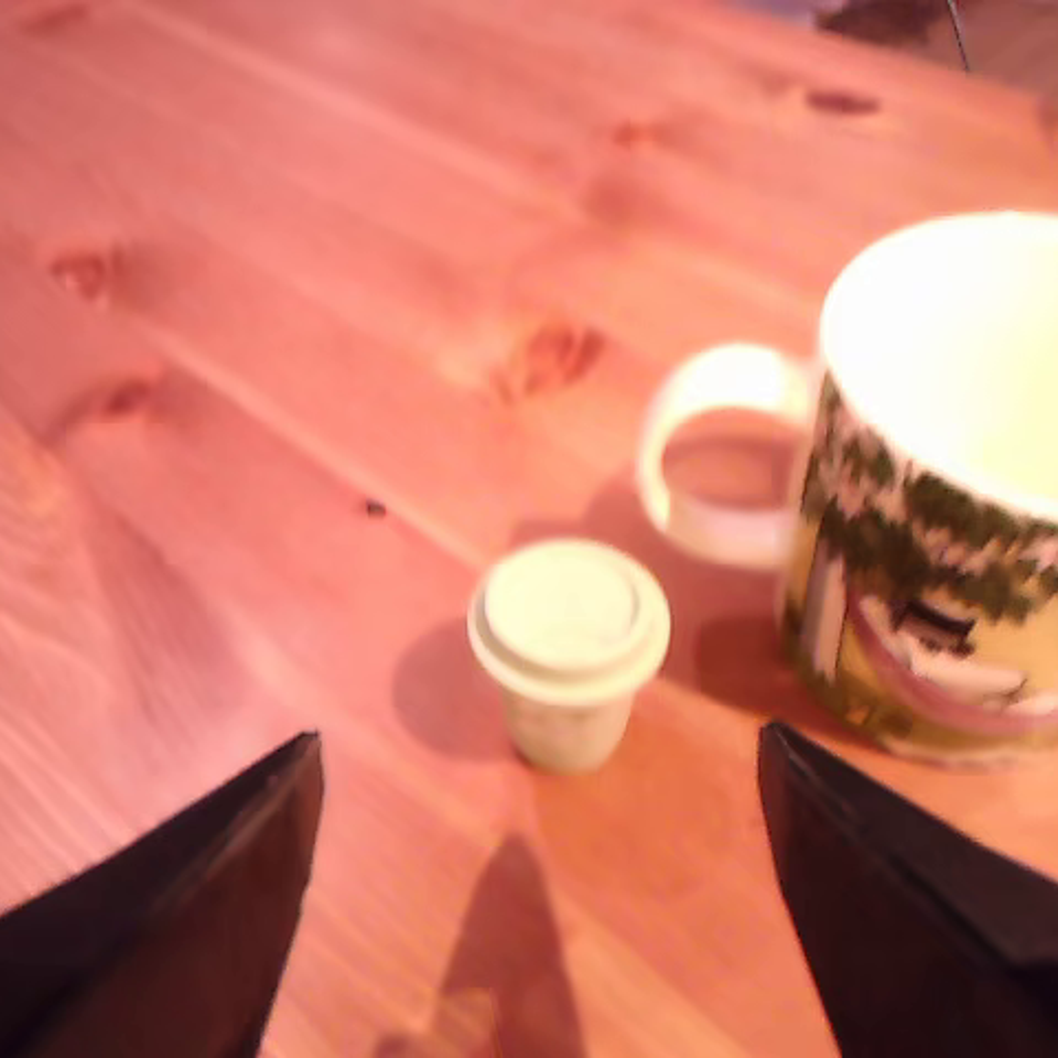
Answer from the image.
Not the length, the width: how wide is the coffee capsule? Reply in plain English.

I'd estimate 1.4 in.

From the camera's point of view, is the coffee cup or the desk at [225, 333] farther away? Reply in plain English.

The desk is more distant.

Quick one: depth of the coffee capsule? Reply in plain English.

I'd estimate 6.9 in.

